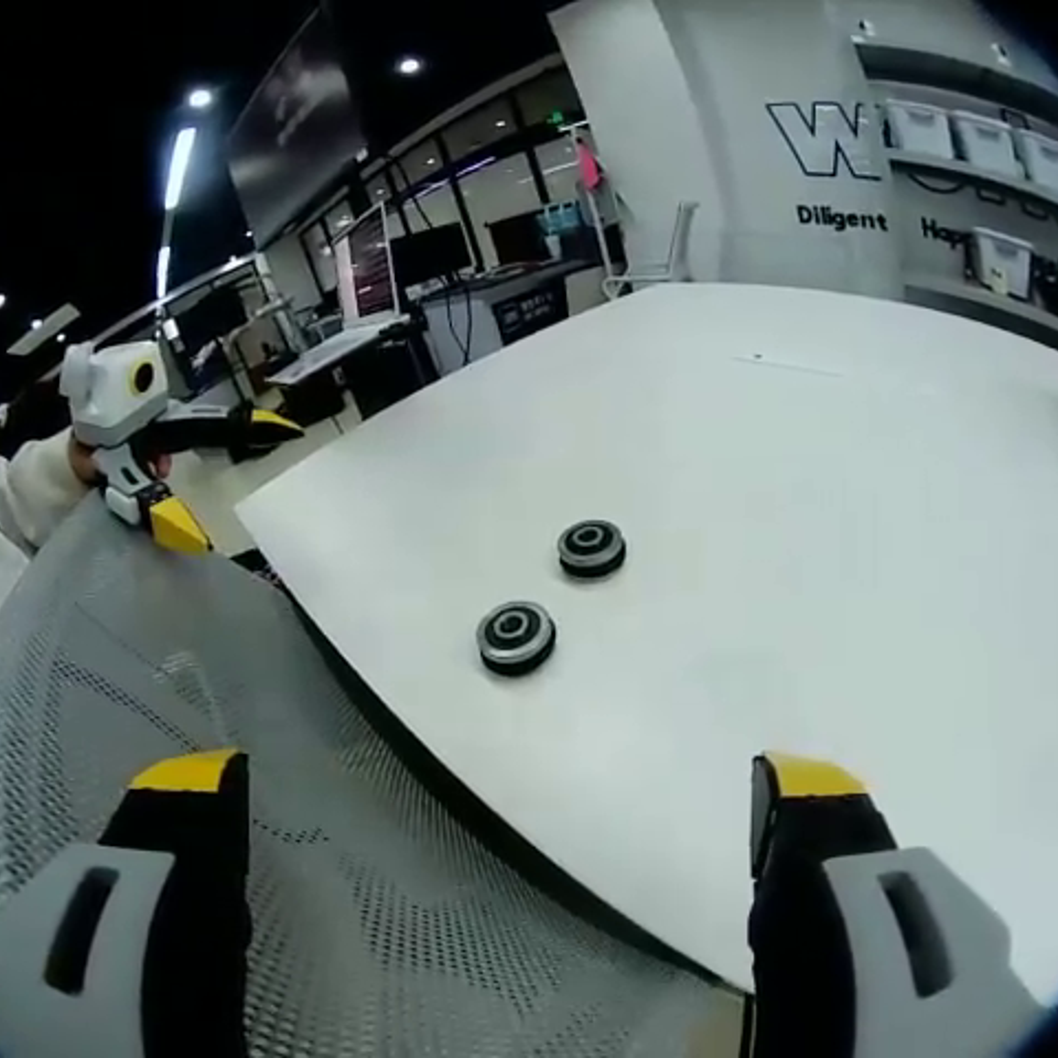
Would the small metal wheel located at (516, 638) make it through a 70 millimeters-wide passage? (Y/N) Y
The small metal wheel located at (516, 638) is how far from the camera? Reply in plain English. Its depth is about 245 millimeters.
